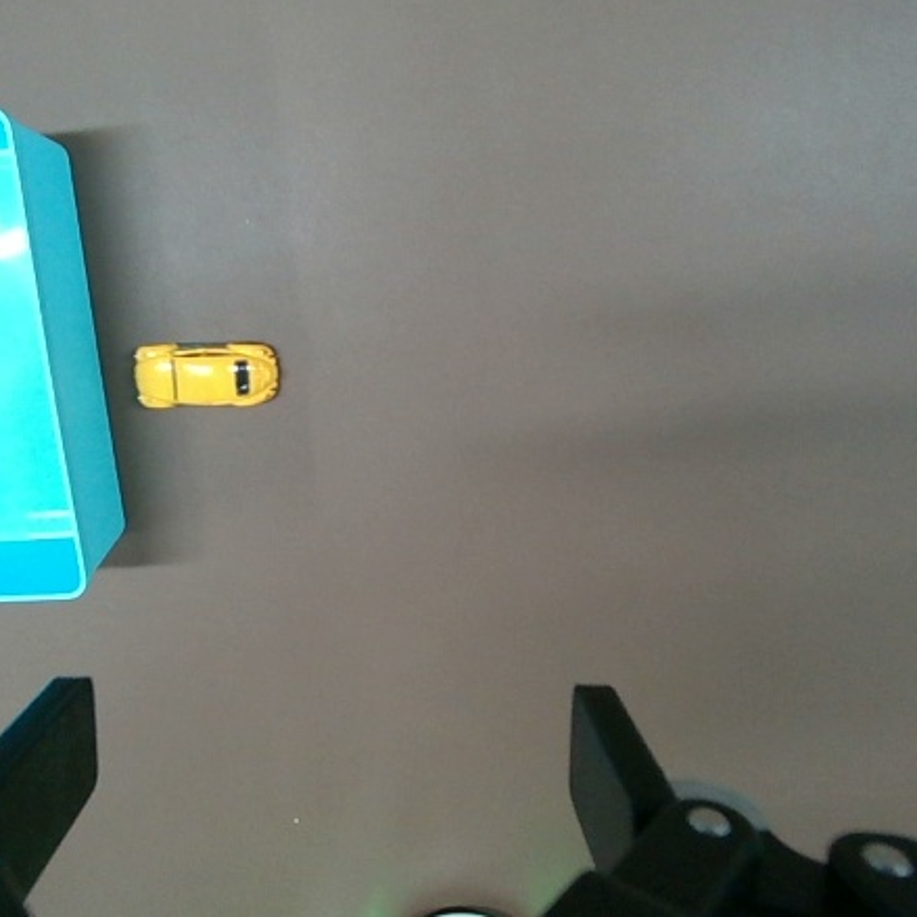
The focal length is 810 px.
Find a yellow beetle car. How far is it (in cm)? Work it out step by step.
Position in the image: (174, 372)
Edges: (136, 376), (278, 373)
Apparent size = √((278 − 136)² + (376 − 373)²) = 142 px
Actual size ≈ 10.6 cm
Depth = focal length × actual size ÷ apparent size = 810 × 10.6 ÷ 142 = 60.5 cm
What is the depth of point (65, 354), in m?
0.56
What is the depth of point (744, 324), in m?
0.59
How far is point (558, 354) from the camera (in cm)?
60.1
